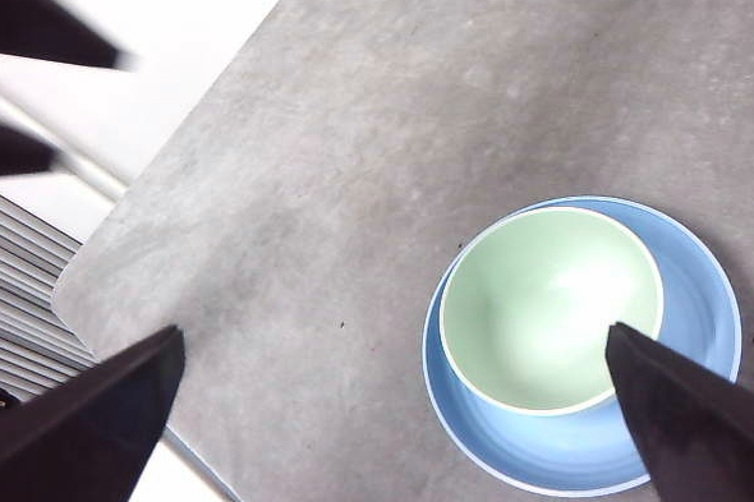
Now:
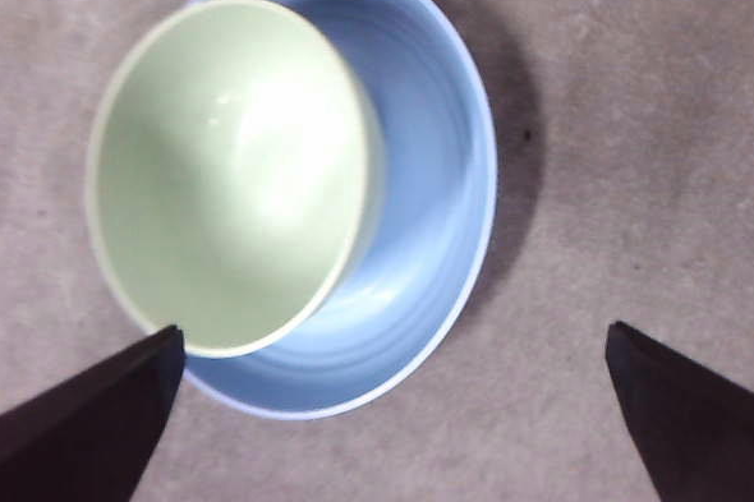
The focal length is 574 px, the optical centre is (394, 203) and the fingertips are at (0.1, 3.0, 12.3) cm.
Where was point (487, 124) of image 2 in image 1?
[737, 315]
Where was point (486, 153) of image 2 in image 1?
[732, 335]
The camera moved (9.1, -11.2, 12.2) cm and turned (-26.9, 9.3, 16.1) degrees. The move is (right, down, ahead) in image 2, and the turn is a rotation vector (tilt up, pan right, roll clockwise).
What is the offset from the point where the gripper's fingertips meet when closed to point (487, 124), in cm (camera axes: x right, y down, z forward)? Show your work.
Match in image 1: (737, 315)
Lens distortion: small
With the camera's turn undone = (737, 315) rotated by (26.9, -9.3, -16.1) degrees = (615, -42)
Shift in y = -42 - 124 = -166 px
Pixels from centre = -42 - 203 = -245 px
Depth = (focal length * move down - pixels from centre * move ahead) / shift = (574 * (-11.2) - (-245) * 12.2) / (-166) = (-6428.8 - (-2989)) / (-166) = -3439.8 / (-166) = 20.7 cm
Right of the camera = (x - centre x) * depth / focal length = (487 - 394) * 20.7 / 574 = 3.4 cm
Down from the camera = (y - centre y) * depth / focal length = (124 - 203) * 20.7 / 574 = -2.8 cm
Offset = (right, down, depth) - fingertips = (3.4, -2.8, 20.7) - (0.1, 3.0, 12.3) = (3.3, -5.8, 8.4) cm
Would closing now pinch that exact spot? no
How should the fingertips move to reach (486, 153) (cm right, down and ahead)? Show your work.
Match in image 1: (732, 335)
Lens distortion: small
With the camera's turn undone = (732, 335) rotated by (26.9, -9.3, -16.1) degrees = (611, -20)
Shift in y = -20 - 153 = -173 px
Pixels from centre = -20 - 203 = -223 px
Depth = (focal length * move down - pixels from centre * move ahead) / shift = (574 * (-11.2) - (-223) * 12.2) / (-173) = (-6428.8 - (-2720.6)) / (-173) = -3708.2 / (-173) = 21.4 cm
Right of the camera = (x - centre x) * depth / focal length = (486 - 394) * 21.4 / 574 = 3.4 cm
Down from the camera = (y - centre y) * depth / focal length = (153 - 203) * 21.4 / 574 = -1.9 cm
Offset = (right, down, depth) - fingertips = (3.4, -1.9, 21.4) - (0.1, 3.0, 12.3) = (3.3, -4.9, 9.1) cm
Would closing now pinch that exact spot? no
